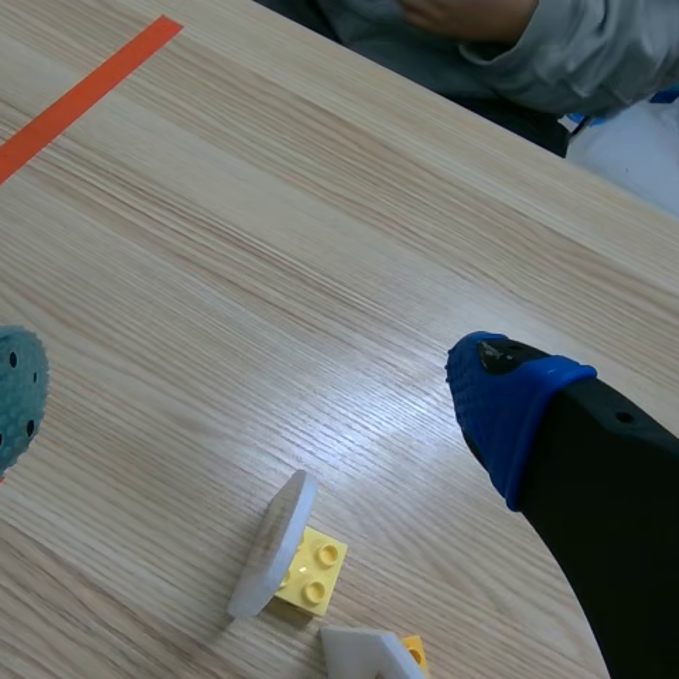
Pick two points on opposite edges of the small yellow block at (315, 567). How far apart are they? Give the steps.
Actual size ≈ 3.0 cm
Edge pixels: (298, 606), (329, 538)
Apparent size = √((329 - 298)² + (606 - 538)²) = 75 px
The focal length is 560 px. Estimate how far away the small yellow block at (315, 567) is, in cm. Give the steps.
Distance = focal length × actual size / apparent size = 560 × 3.0 / 75 = 22.4 cm
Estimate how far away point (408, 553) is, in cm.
27.1
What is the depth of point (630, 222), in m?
0.401
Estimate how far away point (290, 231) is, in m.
0.344
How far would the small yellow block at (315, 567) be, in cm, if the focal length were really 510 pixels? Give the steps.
Distance = focal length × actual size / apparent size = 510 × 3.0 / 75 = 20.4 cm
